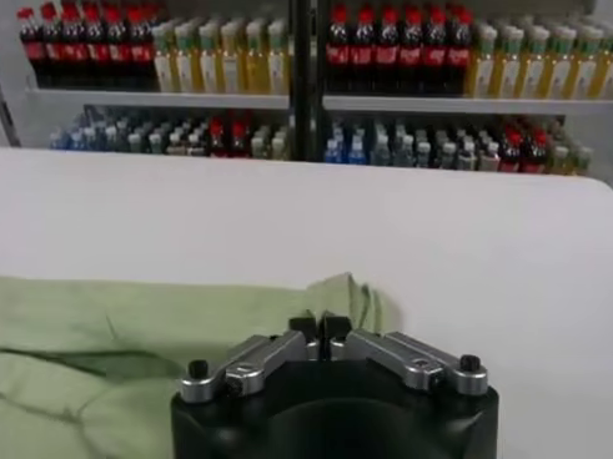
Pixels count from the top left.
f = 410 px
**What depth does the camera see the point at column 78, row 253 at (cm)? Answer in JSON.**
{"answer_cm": 43.8}

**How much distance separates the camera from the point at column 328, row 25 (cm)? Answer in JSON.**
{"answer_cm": 122.9}

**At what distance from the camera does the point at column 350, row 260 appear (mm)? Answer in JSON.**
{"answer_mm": 430}

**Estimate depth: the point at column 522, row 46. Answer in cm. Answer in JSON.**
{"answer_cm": 120.2}

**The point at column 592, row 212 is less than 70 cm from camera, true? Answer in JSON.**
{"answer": true}

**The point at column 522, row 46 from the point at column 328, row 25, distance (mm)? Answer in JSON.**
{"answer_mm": 580}

